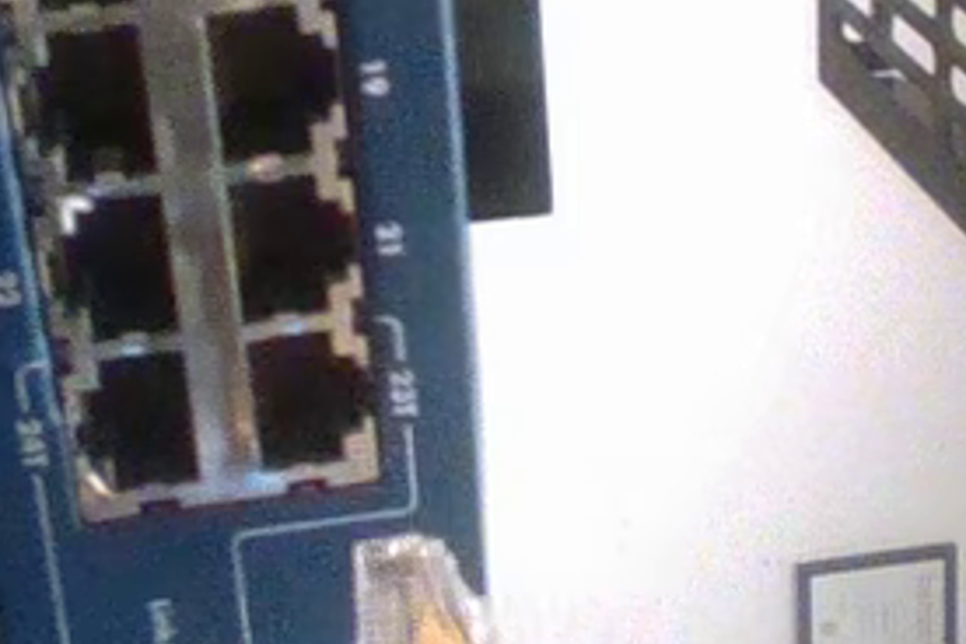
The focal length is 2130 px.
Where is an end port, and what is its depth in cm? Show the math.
Position in the image: (309, 393)
Opposite edges: (305, 338), (321, 463)
Apparent size = sqrt((321 - 305)^2 + (463 - 338)^2) = 126 px
Real size: about 1.1 cm
Distance from the camera = focal length * real size / apparent size = 2130 * 1.1 / 126 = 18.6 cm
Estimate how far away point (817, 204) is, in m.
2.867
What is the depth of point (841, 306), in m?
2.927
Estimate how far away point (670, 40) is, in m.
2.790
